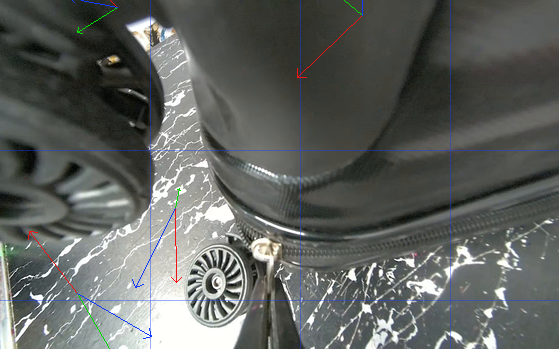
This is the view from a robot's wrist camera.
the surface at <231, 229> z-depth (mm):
206
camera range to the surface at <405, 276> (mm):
159
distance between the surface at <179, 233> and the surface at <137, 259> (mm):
48
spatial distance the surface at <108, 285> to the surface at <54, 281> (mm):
69
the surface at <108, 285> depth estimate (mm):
199
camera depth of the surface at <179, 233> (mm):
214
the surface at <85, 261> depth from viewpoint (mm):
216
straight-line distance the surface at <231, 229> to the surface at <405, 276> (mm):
160
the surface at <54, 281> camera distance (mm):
210
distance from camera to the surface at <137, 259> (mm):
207
